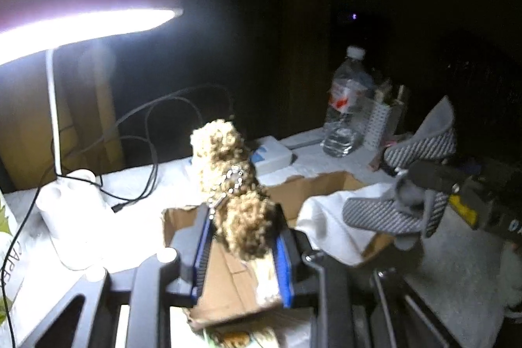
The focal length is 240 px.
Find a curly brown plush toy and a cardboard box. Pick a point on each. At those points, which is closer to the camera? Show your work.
Curly brown plush toy: pixel (224, 169), depth ~ 11.1 cm
Cardboard box: pixel (228, 298), depth ~ 22.3 cm
Depths: 11.1 < 22.3
Closer: curly brown plush toy
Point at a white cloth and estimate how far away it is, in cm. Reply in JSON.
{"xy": [319, 219], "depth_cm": 26.6}
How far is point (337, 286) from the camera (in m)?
0.061
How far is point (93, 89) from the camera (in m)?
0.382
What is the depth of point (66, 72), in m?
0.330
